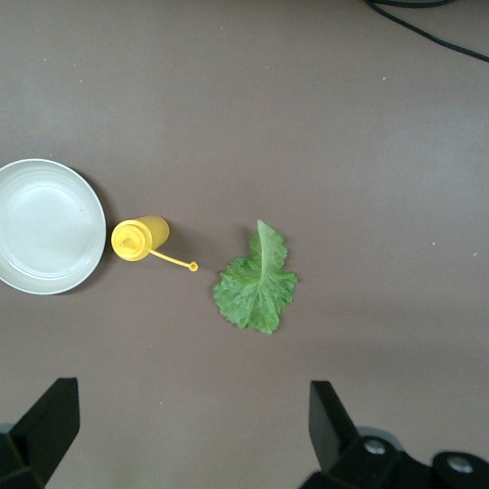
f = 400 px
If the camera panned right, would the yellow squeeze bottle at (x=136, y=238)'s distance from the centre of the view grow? Yes.
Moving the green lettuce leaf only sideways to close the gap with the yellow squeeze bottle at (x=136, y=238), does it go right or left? Left.
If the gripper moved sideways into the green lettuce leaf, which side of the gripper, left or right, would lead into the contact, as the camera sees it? Right.
